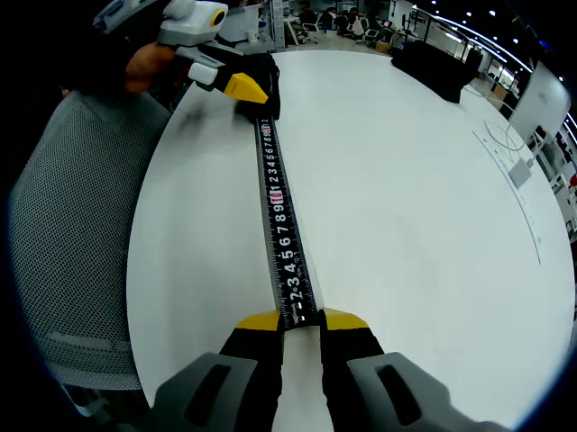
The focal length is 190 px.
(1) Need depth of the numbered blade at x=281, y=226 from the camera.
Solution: 14.6cm.
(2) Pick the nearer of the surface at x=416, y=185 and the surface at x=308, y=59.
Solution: The surface at x=416, y=185.
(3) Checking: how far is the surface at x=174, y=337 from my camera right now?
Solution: 11.4cm.
